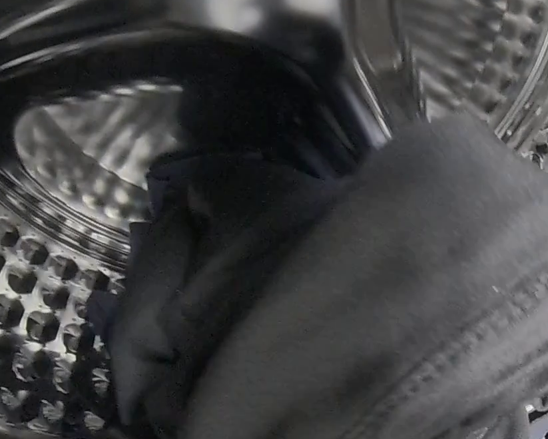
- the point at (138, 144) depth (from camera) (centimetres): 27
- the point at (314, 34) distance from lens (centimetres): 20
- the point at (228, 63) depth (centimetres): 22
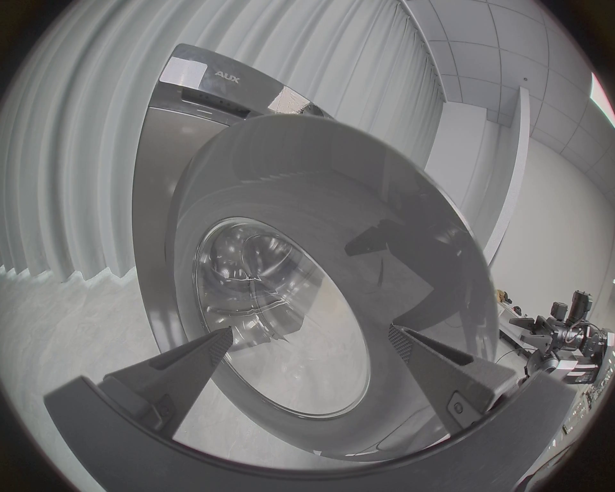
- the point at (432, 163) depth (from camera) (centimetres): 195
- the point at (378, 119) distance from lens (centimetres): 108
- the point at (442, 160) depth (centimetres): 184
